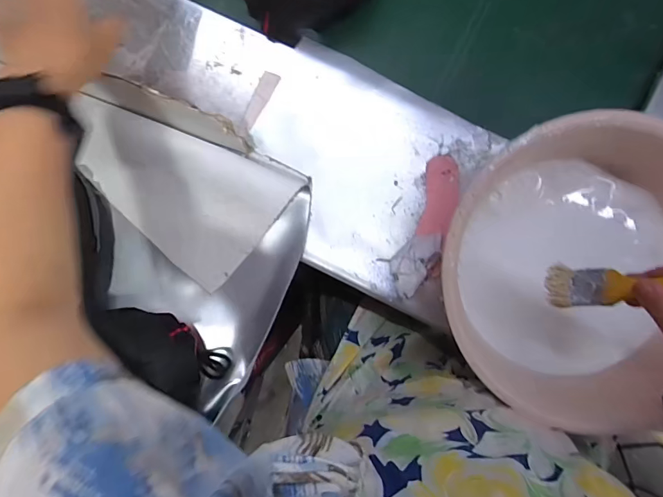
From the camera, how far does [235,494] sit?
0.198 m

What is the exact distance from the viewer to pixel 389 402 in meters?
0.418

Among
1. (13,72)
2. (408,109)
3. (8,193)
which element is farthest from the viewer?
(408,109)

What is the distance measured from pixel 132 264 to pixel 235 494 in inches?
16.26

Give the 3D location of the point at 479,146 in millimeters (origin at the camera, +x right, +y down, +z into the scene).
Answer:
(189, -129, 507)

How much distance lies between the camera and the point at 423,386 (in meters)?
0.437

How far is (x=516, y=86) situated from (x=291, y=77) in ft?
0.900

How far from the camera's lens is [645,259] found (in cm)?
44.0

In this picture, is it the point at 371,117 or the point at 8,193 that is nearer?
the point at 8,193

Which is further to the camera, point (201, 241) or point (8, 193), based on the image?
point (201, 241)

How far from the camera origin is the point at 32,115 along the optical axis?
32.3 cm

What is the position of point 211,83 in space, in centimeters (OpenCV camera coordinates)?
(-15.2, -21.2, 53.5)

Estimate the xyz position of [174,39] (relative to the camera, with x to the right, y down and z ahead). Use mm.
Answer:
(-199, -268, 538)

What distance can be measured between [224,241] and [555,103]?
16.22 inches

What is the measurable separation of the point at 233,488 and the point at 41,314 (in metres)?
0.178

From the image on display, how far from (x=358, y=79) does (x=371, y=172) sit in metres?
0.118

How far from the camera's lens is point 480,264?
0.503 meters

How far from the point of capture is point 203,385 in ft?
1.690

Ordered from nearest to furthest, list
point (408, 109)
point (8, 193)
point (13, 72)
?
point (8, 193), point (13, 72), point (408, 109)

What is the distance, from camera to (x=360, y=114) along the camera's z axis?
51.3 cm

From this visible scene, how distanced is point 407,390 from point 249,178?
0.310 meters

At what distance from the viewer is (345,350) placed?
21.57 inches

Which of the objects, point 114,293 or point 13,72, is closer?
point 13,72
